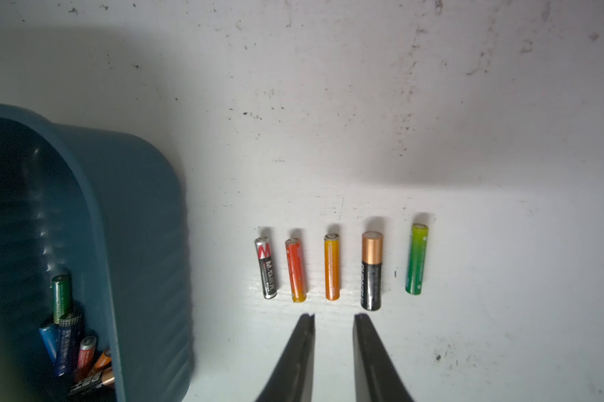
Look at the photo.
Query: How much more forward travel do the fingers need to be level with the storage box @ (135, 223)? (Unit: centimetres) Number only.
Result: 4.6
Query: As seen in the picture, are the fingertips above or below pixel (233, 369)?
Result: above
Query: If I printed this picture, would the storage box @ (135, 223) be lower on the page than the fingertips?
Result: no
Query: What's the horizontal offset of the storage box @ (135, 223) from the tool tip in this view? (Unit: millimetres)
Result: left: 109
